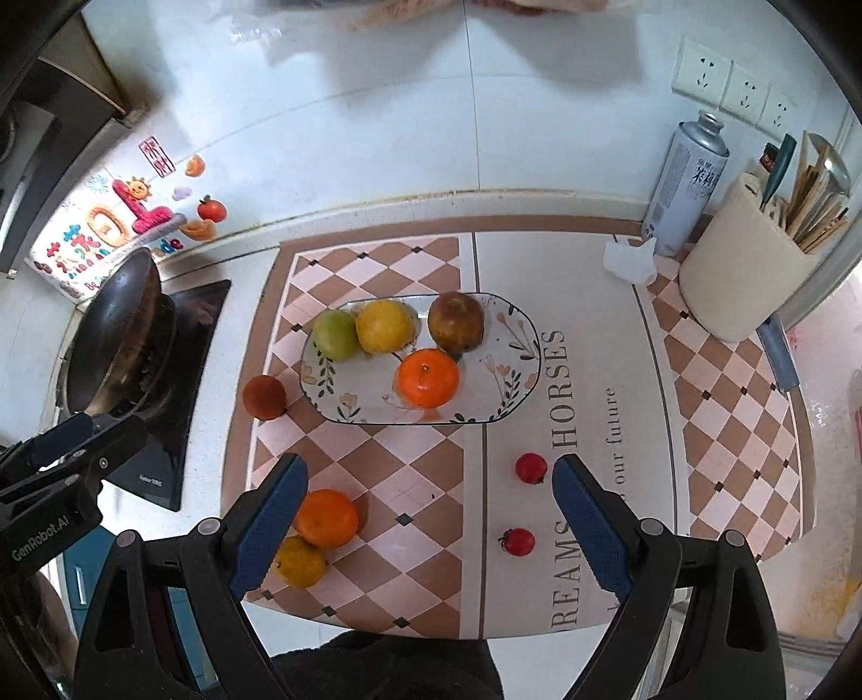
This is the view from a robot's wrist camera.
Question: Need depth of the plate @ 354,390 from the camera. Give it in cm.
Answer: Looks like 38.7 cm.

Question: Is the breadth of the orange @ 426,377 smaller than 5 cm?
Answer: no

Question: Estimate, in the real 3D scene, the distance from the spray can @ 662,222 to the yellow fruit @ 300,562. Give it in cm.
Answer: Close to 63.5 cm.

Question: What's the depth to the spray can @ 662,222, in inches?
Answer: Somewhere near 14.5 in.

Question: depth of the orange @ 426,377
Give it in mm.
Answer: Its depth is about 330 mm.

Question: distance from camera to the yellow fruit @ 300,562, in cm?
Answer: 27.4 cm, roughly.

